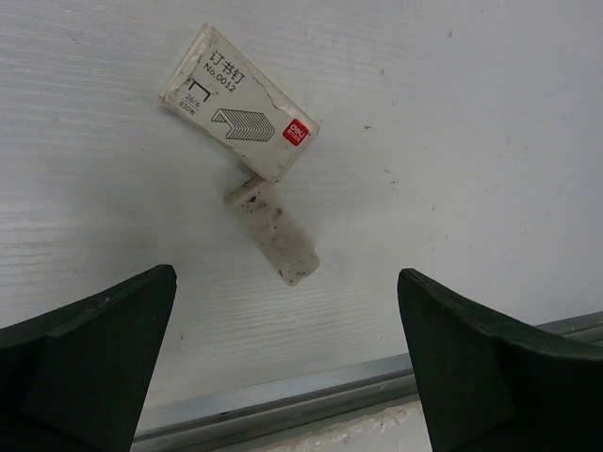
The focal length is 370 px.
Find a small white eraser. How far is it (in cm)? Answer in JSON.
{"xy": [271, 232], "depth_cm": 16.3}
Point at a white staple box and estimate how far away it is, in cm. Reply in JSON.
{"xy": [239, 116], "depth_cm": 13.3}
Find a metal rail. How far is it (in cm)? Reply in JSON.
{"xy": [283, 405], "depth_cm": 24.9}
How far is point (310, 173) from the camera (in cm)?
17.0
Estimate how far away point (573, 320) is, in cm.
33.3
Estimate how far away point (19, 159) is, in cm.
12.5
